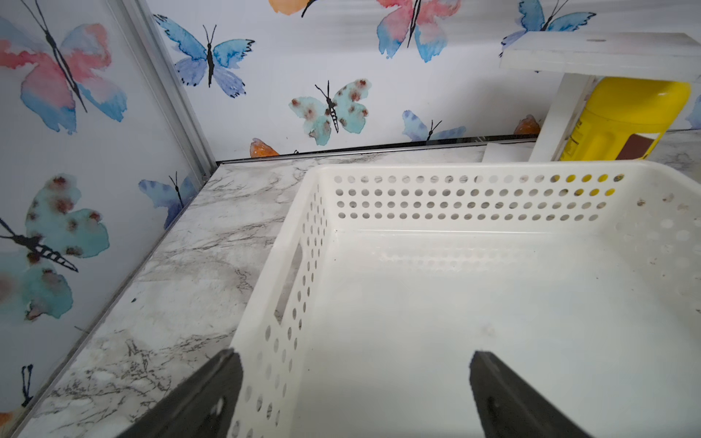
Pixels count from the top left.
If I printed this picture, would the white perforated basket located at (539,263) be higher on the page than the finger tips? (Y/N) Y
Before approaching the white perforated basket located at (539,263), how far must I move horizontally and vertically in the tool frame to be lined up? right 7.4 inches; down 2.3 inches
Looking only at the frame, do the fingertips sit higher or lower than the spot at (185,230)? lower
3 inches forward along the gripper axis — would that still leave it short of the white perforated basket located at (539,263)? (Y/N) Y
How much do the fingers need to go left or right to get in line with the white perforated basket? right 7.4 inches
